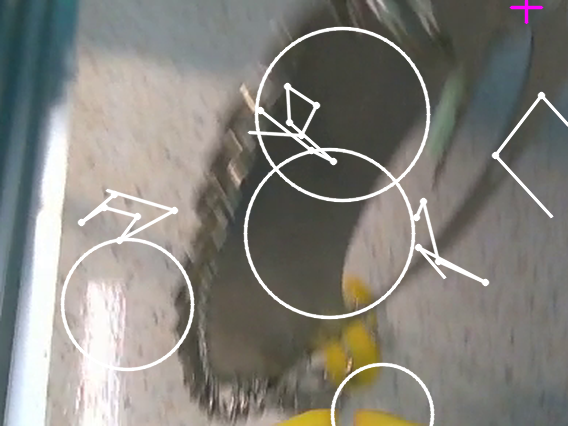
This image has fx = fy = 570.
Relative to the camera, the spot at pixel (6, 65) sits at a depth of 0.343 m.
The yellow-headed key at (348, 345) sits 0.236 m from the camera.
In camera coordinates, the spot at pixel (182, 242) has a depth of 0.269 m.
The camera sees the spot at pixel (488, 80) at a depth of 0.304 m.
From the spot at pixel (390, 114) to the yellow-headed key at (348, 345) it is 0.138 m.
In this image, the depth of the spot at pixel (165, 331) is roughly 0.248 m.
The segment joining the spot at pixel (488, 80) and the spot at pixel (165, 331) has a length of 0.211 m.
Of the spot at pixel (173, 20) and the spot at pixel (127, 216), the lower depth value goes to the spot at pixel (127, 216).
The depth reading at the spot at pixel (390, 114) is 0.121 m.
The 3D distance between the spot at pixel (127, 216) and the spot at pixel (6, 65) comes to 0.136 m.
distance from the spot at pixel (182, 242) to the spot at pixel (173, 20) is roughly 0.150 m
